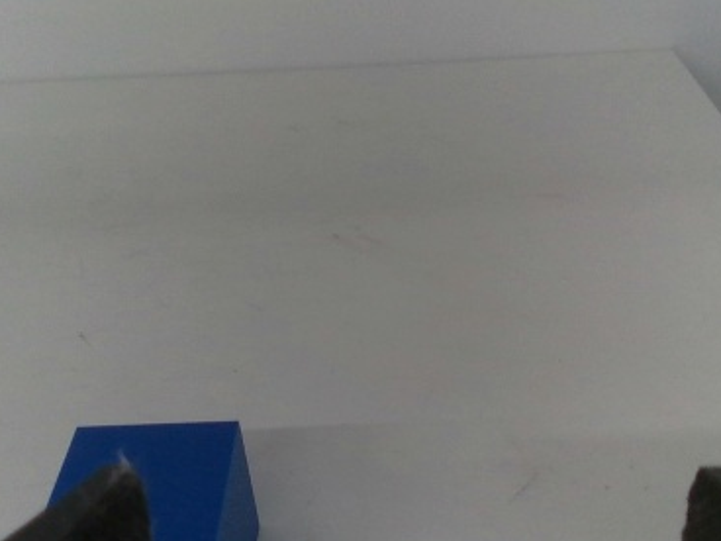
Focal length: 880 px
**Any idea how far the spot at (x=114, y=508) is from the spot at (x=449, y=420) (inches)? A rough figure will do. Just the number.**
10

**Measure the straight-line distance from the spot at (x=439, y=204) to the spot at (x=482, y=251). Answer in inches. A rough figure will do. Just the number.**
2

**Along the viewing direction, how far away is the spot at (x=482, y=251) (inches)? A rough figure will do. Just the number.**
17

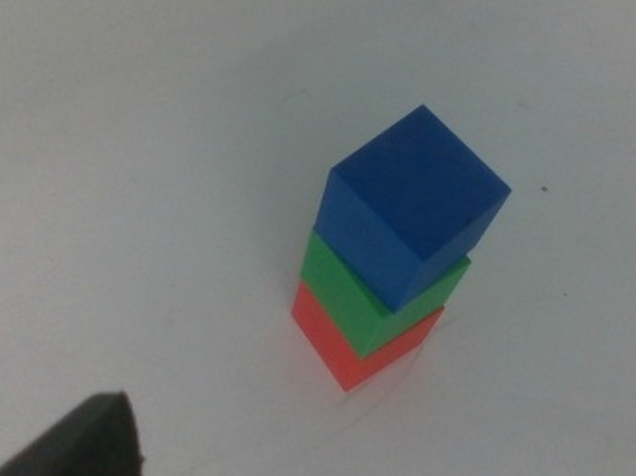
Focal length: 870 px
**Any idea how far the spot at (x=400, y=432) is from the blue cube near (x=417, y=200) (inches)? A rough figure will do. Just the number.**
6

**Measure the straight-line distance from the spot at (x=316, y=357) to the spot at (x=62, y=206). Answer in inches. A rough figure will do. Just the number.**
6

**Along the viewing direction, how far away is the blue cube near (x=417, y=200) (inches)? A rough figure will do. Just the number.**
13

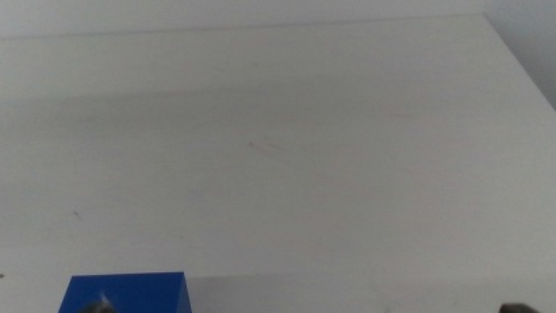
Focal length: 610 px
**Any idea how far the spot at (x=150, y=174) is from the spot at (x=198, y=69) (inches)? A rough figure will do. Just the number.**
6

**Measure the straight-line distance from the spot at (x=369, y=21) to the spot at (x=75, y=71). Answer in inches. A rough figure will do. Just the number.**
12

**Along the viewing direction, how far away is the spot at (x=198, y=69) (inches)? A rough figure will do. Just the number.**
22

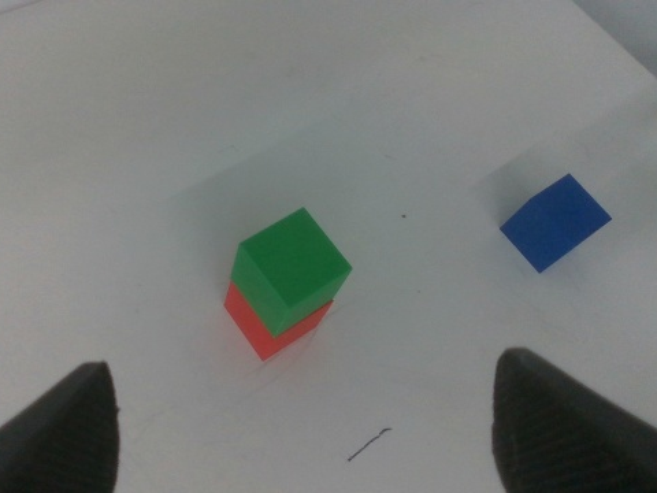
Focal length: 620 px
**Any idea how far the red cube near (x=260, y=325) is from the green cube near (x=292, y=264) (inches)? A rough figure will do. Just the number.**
3

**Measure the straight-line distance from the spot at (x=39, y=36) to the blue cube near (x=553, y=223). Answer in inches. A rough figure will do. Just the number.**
19

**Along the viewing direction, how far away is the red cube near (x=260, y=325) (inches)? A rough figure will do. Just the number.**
16

